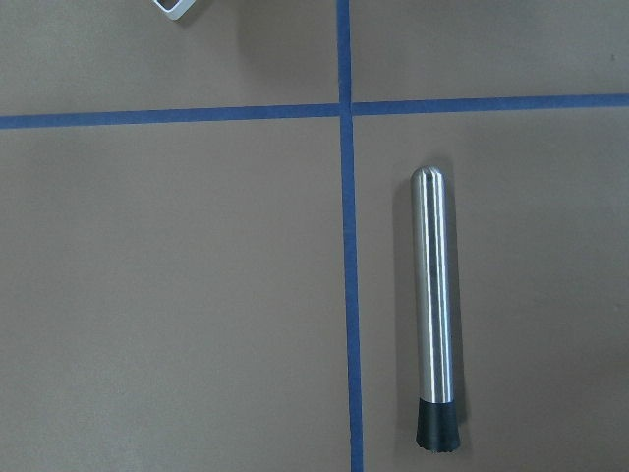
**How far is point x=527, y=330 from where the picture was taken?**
35.5 cm

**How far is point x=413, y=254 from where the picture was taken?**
34.5 cm

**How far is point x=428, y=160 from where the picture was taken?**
35.1 cm

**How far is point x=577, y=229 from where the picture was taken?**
35.1 cm

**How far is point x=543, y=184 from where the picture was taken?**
35.0 cm

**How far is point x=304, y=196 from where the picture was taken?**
35.3 cm

